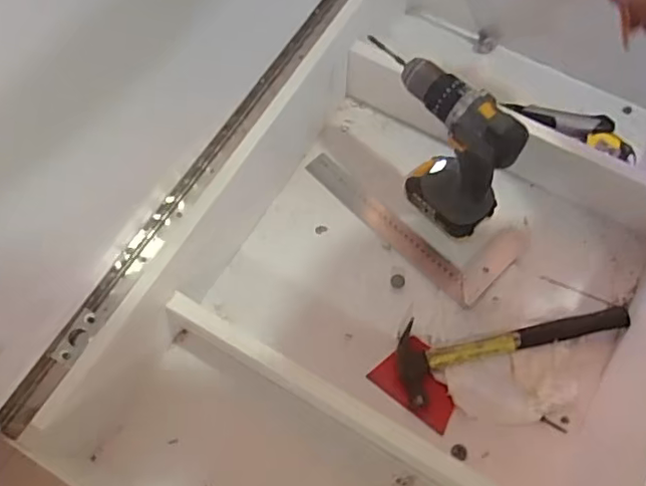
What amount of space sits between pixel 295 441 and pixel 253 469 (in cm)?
5.9

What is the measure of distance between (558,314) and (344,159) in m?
0.36

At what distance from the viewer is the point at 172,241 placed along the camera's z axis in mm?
647

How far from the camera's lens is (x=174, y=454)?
0.69 meters

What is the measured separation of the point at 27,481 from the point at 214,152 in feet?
1.25

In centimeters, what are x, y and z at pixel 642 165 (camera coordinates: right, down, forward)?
(46.0, -11.2, 84.3)

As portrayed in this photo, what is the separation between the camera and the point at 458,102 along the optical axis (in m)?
0.64

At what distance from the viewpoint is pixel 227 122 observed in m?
0.68

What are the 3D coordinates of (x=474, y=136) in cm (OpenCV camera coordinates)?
(16.5, -11.6, 63.6)

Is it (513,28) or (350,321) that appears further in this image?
(513,28)

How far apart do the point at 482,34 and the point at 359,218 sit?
360 mm

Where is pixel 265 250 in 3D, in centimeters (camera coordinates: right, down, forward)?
(-7.8, 1.0, 79.1)

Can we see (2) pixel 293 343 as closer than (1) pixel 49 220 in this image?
No

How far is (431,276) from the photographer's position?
774mm

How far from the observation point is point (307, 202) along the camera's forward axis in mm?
822

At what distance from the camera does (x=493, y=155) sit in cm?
63.9

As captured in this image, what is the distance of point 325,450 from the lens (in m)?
0.70

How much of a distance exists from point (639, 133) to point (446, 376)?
470mm

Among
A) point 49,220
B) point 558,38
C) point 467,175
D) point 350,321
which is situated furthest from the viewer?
point 558,38

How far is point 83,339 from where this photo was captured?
59.2 centimetres

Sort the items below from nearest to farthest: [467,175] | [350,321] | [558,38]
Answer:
[467,175]
[350,321]
[558,38]

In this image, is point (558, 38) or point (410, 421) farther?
point (558, 38)

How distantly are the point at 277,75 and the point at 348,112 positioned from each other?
0.601 ft
